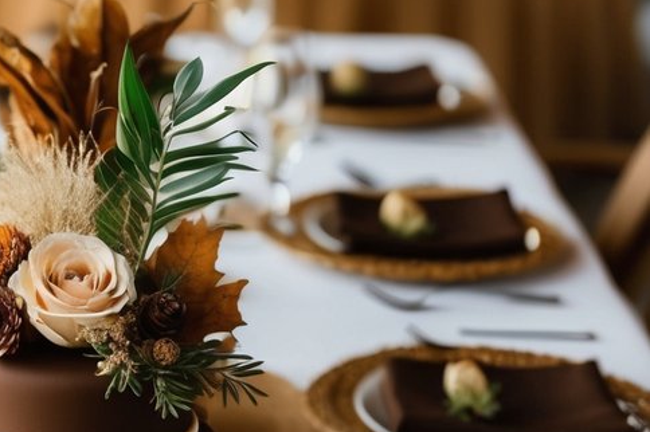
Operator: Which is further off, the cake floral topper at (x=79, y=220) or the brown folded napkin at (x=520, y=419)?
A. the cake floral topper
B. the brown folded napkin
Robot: B.
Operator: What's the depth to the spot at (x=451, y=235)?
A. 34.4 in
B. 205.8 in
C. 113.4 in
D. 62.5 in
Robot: C.
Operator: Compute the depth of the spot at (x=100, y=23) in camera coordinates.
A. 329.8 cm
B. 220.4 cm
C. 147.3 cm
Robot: B.
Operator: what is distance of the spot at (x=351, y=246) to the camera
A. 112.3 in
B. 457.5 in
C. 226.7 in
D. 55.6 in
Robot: A.
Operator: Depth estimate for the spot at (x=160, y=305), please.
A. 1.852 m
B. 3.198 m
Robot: A.
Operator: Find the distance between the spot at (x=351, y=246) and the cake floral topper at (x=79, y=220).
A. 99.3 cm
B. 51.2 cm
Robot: A.
